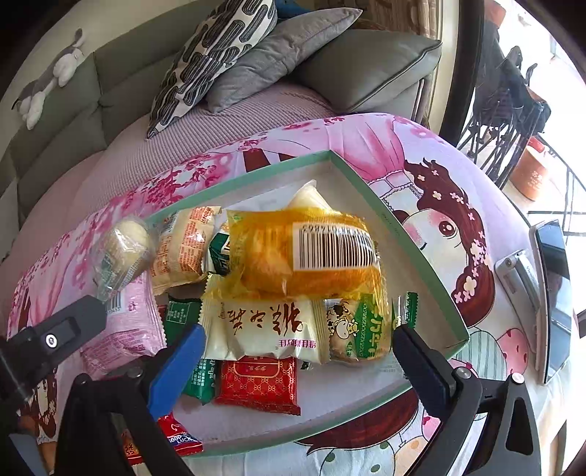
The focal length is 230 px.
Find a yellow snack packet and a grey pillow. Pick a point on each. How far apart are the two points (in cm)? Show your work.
Yellow snack packet: at (314, 253), depth: about 11.9 cm
Grey pillow: at (249, 70), depth: about 33.1 cm
Difference in the image plane: about 39.6 cm
Depth difference = 33.1 - 11.9 = 21.2 cm
Straight-line distance = sqrt(difference in the image plane^2 + depth difference^2) = sqrt(39.6^2 + 21.2^2) = 44.9 cm
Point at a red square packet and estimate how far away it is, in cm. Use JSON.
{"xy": [263, 384], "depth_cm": 13.1}
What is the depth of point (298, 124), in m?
0.32
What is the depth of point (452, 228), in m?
0.19
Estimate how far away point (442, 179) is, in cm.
22.6
